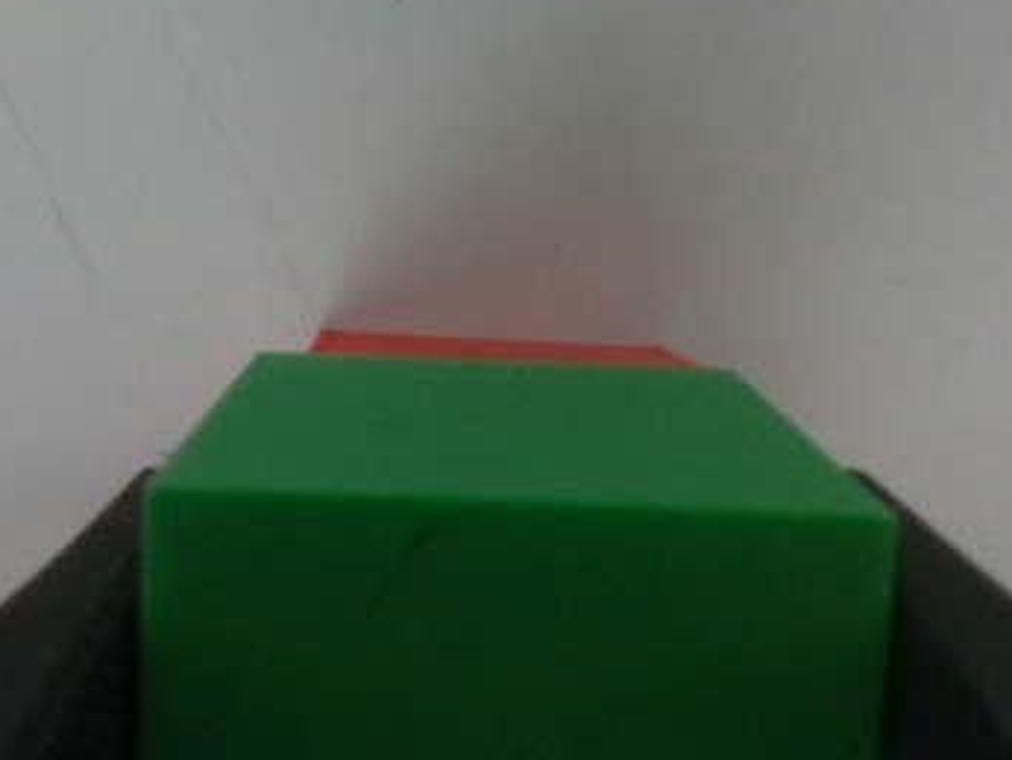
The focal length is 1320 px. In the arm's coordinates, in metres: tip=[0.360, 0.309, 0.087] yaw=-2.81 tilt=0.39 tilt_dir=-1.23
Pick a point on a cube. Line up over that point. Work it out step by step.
Cube: at (520, 564)
Going straight down, the gripper lands at: (488, 583)
Gap right in the picture ≈ 0.000 m
Gap up in the picture ≈ 0.007 m
Picture right, in the arm's axes = (cos(yaw), sin(yaw)) = (cos(-2.81), sin(-2.81)) = (-0.946, -0.326)
Picture up, in the arm's axes = (-sin(yaw), cos(yaw)) = (0.326, -0.946)
Move = gap right * picture right + gap up * picture up = 0.000 * (-0.946, -0.326) + 0.007 * (0.326, -0.946) = (0.002, -0.007) m
New position = tip + move = (0.360, 0.309) + (0.002, -0.007) = (0.362, 0.302) m
Distance to move = sqrt(0.002^2 + (-0.007)^2) = 0.007 m
Lined up already (within 0.02 m)? 0.007 < 0.02, so yes
